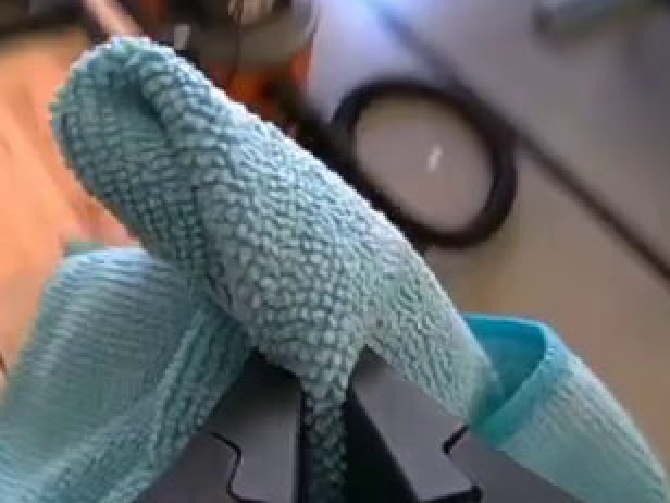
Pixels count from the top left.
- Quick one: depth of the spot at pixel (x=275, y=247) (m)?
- ~0.09 meters
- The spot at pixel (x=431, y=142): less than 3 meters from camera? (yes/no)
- Yes
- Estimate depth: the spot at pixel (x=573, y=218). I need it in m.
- ~1.96 meters
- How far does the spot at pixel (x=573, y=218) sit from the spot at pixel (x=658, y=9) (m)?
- ~1.26 meters
